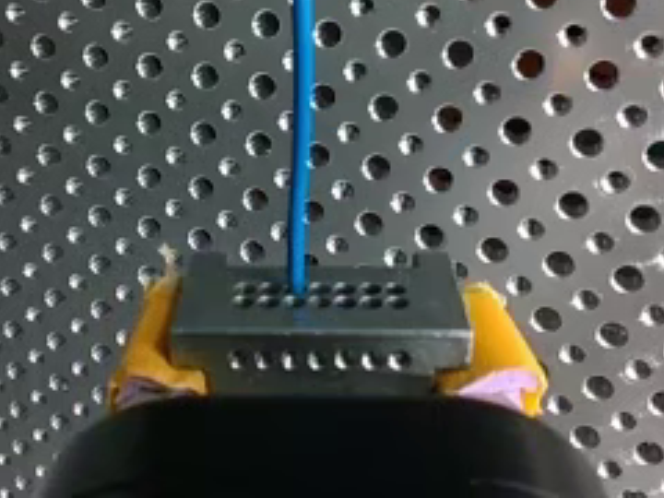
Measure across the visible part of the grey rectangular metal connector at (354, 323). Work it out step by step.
Actual size ≈ 4.1 cm
Endpoints: (175, 323), (468, 323)
Size in pixels = 468 - 175 = 293 px
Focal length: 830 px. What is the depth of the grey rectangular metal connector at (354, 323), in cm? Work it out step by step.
Depth = focal length * actual size / size in pixels = 830 * 4.1 / 293 = 11.6 cm
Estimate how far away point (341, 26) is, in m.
0.252
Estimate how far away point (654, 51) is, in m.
0.230
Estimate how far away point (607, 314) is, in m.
0.261
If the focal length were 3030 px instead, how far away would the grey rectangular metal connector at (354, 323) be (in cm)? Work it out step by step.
Depth = focal length * actual size / size in pixels = 3030 * 4.1 / 293 = 42.4 cm
